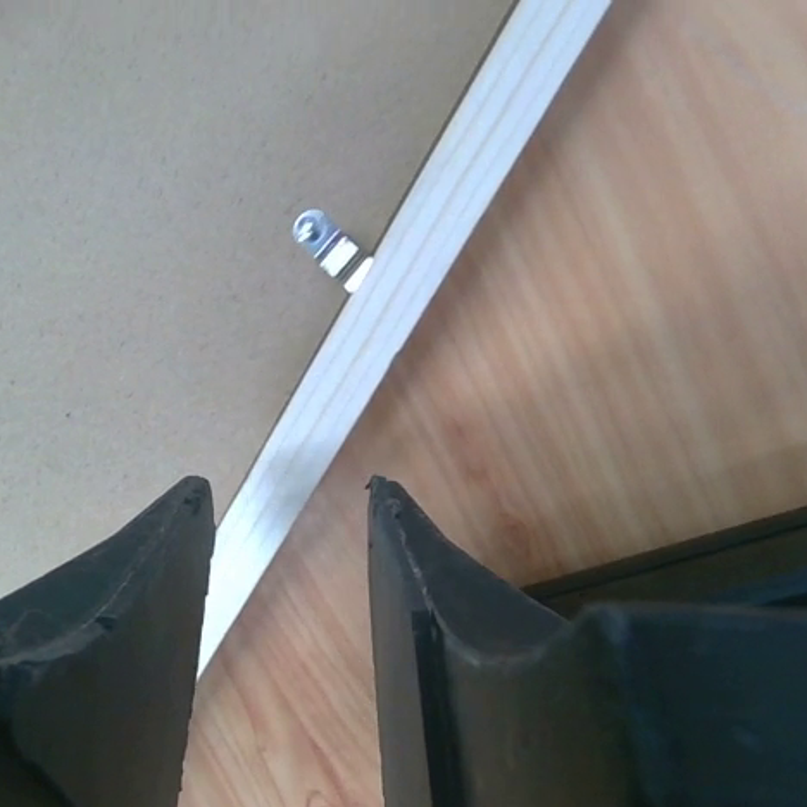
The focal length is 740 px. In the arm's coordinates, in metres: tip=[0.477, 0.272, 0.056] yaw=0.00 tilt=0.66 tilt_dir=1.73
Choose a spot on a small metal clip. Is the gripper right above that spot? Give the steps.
Small metal clip: pixel (345, 262)
Going straight down, the gripper lands at: (299, 462)
Error right in the image ~ 0.010 m
Error up in the image ~ 0.046 m
Image right, in the arm's axes = (cos(yaw), sin(yaw)) = (cos(0.00), sin(0.00)) = (1.000, 0.000)
Image up, in the arm's axes = (-sin(yaw), cos(yaw)) = (0.000, 1.000)
Move = error right * image right + error up * image up = 0.010 * (1.000, 0.000) + 0.046 * (0.000, 1.000) = (0.010, 0.046) m
Goal = tip + move = (0.477, 0.272) + (0.010, 0.046) = (0.487, 0.318) m
Distance to move = sqrt(0.010**2 + 0.046**2) = 0.047 m
Lined up (within 0.02 m)? 0.047 >= 0.02, so no
